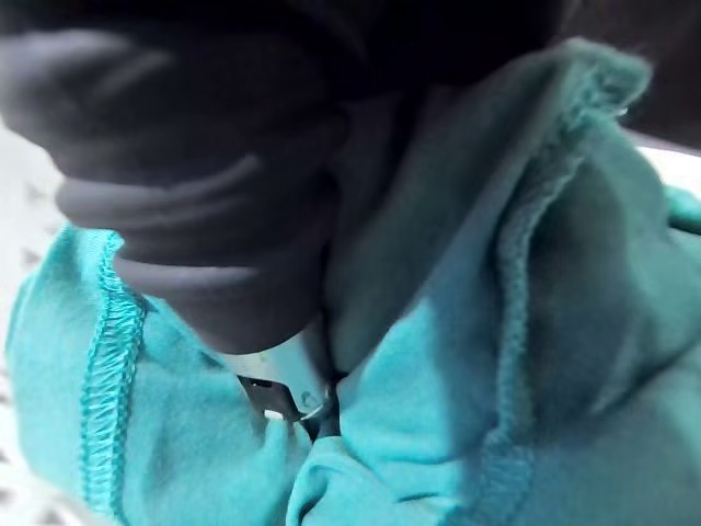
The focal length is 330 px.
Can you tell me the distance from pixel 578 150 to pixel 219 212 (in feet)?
0.214

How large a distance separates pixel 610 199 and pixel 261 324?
0.075 meters

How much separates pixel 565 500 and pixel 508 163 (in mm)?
63

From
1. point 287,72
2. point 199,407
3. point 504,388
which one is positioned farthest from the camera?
point 199,407

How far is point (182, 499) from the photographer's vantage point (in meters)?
0.082

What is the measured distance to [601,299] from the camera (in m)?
0.067

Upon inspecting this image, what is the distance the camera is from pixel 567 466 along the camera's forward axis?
6.2 centimetres

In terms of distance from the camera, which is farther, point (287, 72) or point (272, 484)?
point (272, 484)

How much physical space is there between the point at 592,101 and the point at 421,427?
0.072 metres

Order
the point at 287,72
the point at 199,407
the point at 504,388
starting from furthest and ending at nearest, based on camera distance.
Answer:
the point at 199,407
the point at 504,388
the point at 287,72

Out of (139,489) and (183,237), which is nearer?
(183,237)

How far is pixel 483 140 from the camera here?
0.065 meters

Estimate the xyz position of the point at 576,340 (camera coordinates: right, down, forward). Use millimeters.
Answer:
(48, 13, 67)

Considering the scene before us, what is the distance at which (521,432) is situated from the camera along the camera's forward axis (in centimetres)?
6.5

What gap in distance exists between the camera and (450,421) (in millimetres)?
67

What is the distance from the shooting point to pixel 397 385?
0.232ft

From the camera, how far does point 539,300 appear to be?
68 millimetres

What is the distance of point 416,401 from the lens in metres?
0.069

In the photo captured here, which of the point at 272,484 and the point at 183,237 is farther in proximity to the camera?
the point at 272,484

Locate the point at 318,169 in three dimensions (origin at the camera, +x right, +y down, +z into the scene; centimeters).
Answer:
(-0.4, -1.8, 5.7)

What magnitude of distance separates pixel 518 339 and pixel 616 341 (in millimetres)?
21

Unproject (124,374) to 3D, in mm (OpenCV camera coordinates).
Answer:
(-56, 25, 84)

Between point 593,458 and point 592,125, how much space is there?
0.208ft
